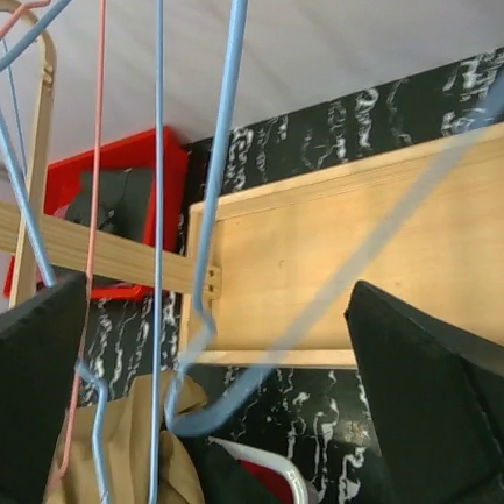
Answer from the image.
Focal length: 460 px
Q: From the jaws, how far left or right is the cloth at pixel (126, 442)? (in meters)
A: 0.095 meters left.
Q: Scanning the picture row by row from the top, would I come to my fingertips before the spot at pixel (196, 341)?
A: Yes.
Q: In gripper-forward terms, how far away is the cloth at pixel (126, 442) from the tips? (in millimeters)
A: 53 millimeters.
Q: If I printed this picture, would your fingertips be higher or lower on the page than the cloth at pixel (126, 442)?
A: Higher.
